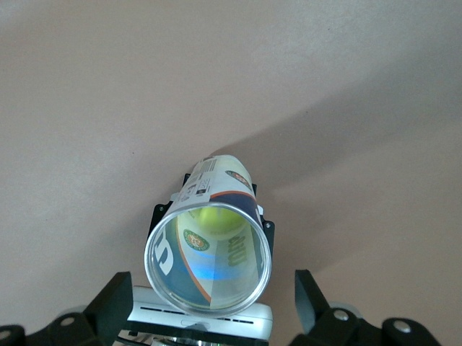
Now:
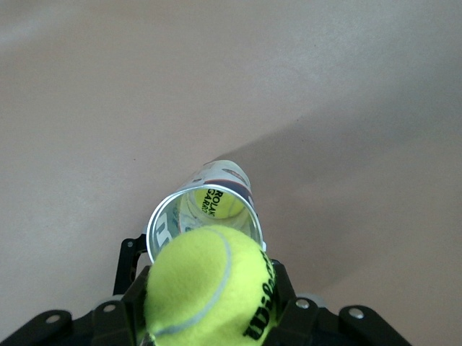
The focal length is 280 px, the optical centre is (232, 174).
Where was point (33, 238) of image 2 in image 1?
[33, 232]
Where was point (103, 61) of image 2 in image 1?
[96, 46]
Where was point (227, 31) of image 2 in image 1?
[231, 12]
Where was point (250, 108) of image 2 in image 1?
[256, 99]
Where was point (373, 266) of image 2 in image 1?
[379, 263]
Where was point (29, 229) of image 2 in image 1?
[29, 222]
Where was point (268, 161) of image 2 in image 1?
[274, 156]
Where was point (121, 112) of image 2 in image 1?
[117, 102]
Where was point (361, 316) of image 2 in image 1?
on the gripper
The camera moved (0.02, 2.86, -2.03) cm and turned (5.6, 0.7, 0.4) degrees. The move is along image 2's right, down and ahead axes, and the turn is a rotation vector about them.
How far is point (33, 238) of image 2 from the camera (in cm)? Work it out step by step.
In image 1: (33, 232)
Lens distortion: small
Without the rotation = (33, 232) rotated by (-5.6, -0.7, -0.4) degrees = (23, 263)
Parallax in y = 263 - 238 = 25 px
Pixels from centre = 263 - 174 = 89 px
Depth = (focal length * move down - pixels from centre * move ahead) / parallax = (280 * 2.86 - 89 * (-2.03)) / 25 = (800.8 - (-180.67)) / 25 = 981.47 / 25 = 39.3 cm
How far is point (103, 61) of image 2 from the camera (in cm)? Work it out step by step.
In image 1: (96, 46)
Lens distortion: small
Without the rotation = (96, 46) rotated by (-5.6, -0.7, -0.4) degrees = (96, 78)
Parallax in y = 78 - 61 = 17 px
Pixels from centre = 78 - 174 = -96 px
Depth = (focal length * move down - pixels from centre * move ahead) / parallax = (280 * 2.86 - (-96) * (-2.03)) / 17 = (800.8 - 194.88) / 17 = 605.92 / 17 = 35.6 cm
